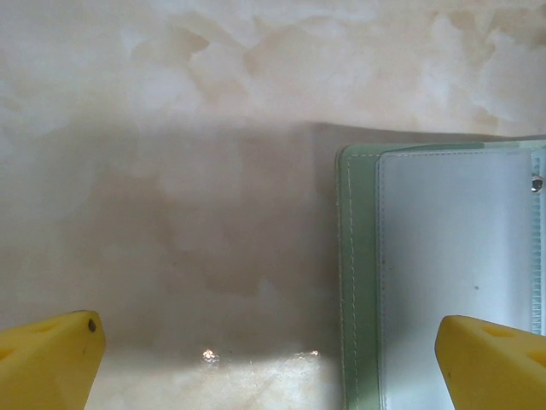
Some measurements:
Prompt: Which way should the end effector shift to line up with the grey-green folding card holder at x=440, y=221, left or right?
Response: right

Prompt: how far do the fingers have to go forward to get to the grey-green folding card holder
Response: 0.029 m

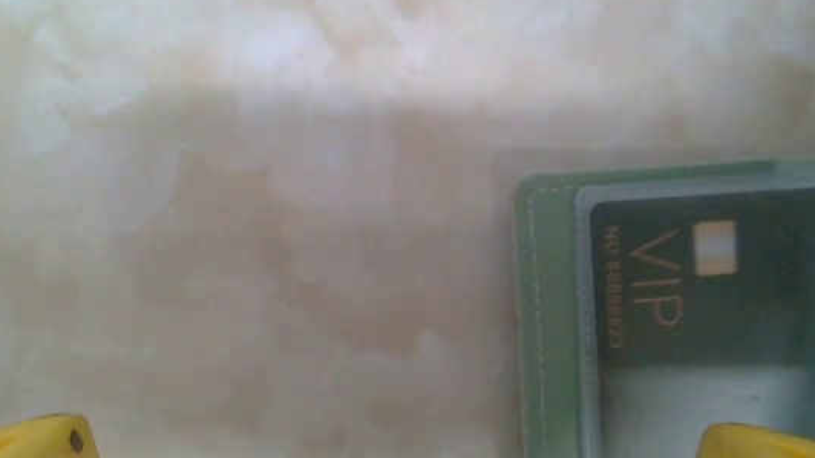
Prompt: Which way should the end effector shift to line up with the black VIP card, left or right?
Response: right

Prompt: how far do the fingers have to go forward to get to the black VIP card
Response: 0.037 m

